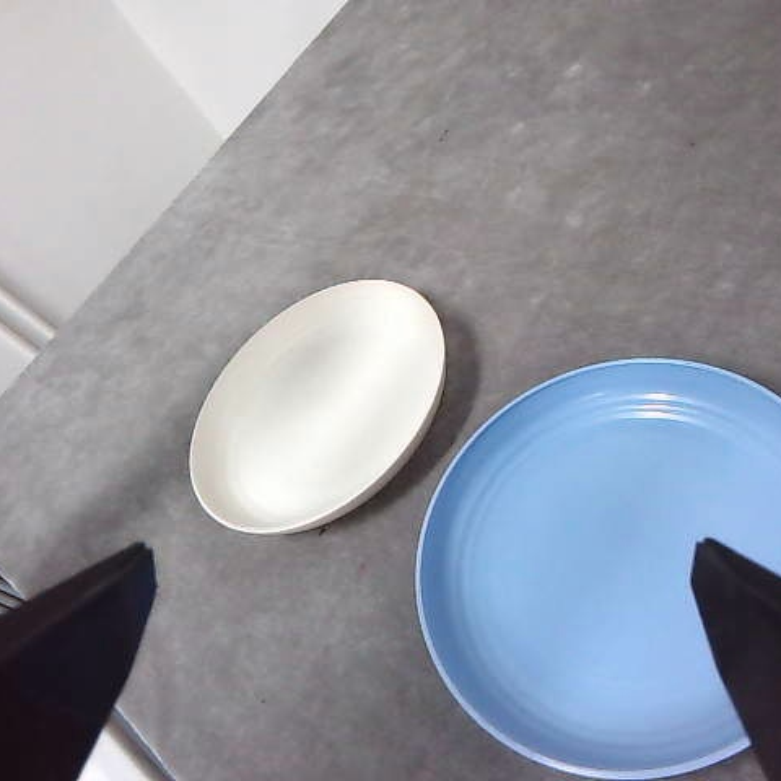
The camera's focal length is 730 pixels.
<question>For the white plate at pixel (321, 405) to reach the blue plate at pixel (638, 562), which vertical direction in the image does it need to move?</question>
<answer>down</answer>
<question>Would the blue plate at pixel (638, 562) need to move right or left in this photo to end up aligned with the gripper?</question>
<answer>left</answer>
<question>Across the image, toward the white plate at pixel (321, 405), which way does the blue plate at pixel (638, 562) need to go? Left or right?</question>
<answer>left</answer>
<question>Looking at the blue plate at pixel (638, 562), would the white plate at pixel (321, 405) have to come closer to the camera or go farther from it to end up there?</question>
<answer>closer</answer>
